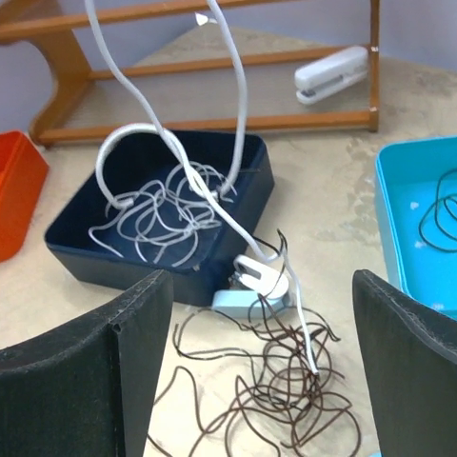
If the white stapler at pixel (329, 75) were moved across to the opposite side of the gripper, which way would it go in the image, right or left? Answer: left
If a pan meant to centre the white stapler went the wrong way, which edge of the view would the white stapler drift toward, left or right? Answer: right
